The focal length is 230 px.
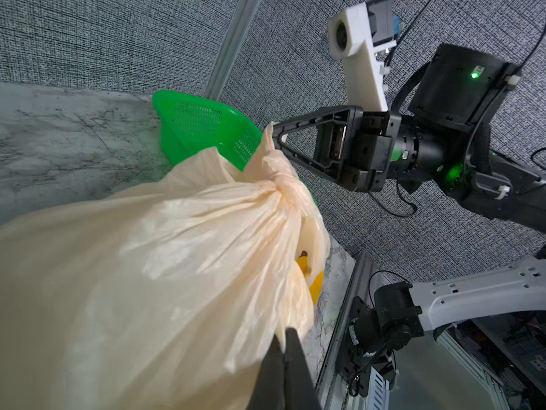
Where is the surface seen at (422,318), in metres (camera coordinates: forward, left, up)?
(0.361, -0.243, -0.173)

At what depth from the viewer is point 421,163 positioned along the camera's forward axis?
9.36 inches

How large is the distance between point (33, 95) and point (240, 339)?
563 mm

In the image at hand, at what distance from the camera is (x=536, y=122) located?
47.0 centimetres

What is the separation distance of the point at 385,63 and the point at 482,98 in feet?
0.305

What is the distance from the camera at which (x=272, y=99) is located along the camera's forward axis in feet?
2.419

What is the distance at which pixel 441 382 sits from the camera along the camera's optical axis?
0.547m

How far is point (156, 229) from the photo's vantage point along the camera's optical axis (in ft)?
0.237

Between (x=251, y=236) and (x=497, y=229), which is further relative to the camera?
(x=497, y=229)

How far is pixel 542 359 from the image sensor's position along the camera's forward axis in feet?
4.506

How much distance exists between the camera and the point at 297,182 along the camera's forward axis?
5.78 inches

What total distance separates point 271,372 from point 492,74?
0.924 feet

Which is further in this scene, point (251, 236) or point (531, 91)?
point (531, 91)

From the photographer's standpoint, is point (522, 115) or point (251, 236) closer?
point (251, 236)

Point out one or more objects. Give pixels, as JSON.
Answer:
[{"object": "banana", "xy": [303, 265]}, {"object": "knot", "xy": [284, 188]}]

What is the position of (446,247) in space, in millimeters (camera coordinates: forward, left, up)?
(612, -478, -110)

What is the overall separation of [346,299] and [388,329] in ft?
0.499

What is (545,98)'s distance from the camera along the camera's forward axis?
45.6 centimetres
